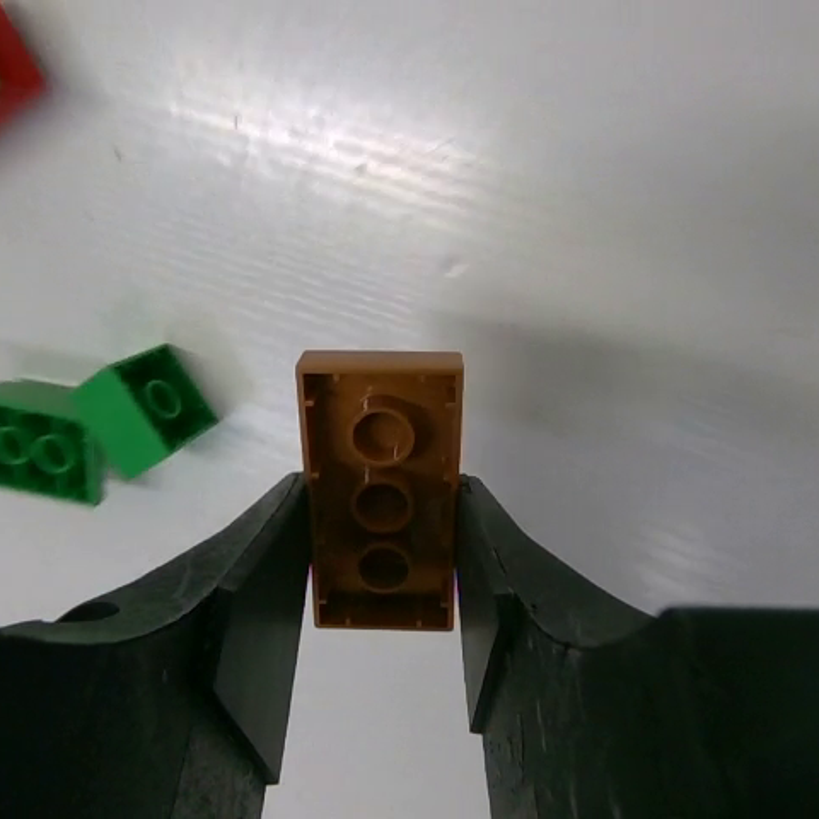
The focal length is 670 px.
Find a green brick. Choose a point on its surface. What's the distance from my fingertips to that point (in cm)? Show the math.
Where the fingertips would meet: at (382, 490), depth ≈ 14.9 cm
Green brick: at (31, 442), depth ≈ 21.9 cm
Forward = object depth - fingertip depth = 21.9 - 14.9 = 7.0 cm
Right of the fingertips ≈ -11.9 cm
Down from the fingertips ≈ -0.6 cm
Distance = √(forward² + right² + down²) = √(7.0² + (-11.9)² + (-0.6)²) = 13.8 cm
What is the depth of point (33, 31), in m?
0.200
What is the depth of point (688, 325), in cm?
18.6
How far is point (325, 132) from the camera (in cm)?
19.1
